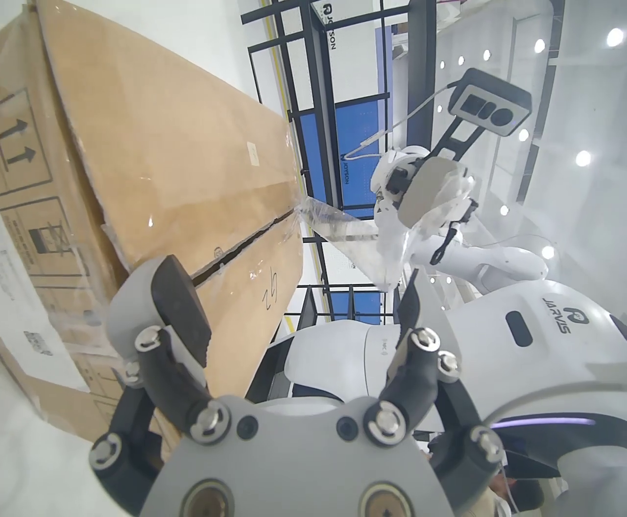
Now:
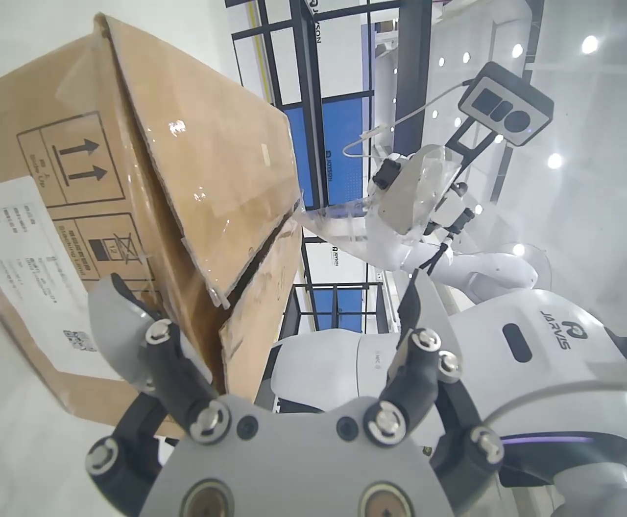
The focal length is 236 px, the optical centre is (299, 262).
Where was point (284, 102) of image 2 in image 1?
[299, 109]
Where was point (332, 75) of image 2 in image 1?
[346, 80]
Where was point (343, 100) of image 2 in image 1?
[357, 104]
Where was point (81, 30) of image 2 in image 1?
hidden
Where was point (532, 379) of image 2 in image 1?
[533, 363]
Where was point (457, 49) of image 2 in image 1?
[477, 47]
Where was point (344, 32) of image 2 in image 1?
[358, 38]
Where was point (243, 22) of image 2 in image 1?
[261, 35]
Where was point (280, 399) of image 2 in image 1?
[295, 385]
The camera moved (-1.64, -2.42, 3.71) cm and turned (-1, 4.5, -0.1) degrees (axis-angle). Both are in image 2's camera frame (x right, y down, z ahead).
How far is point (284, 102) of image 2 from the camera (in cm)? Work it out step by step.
Same point in image 1: (299, 109)
Lens distortion: small
With the camera's turn undone = (299, 109) rotated by (1, -4.5, 0.1) degrees = (281, 103)
Disparity in x = 281 - 284 = -3 px, too small to triangulate
Estimated depth ≈ 256.3 cm
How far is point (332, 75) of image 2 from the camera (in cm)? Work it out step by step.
Same point in image 1: (346, 80)
Lens distortion: too large to triangulate
Estimated depth ≈ 227.4 cm
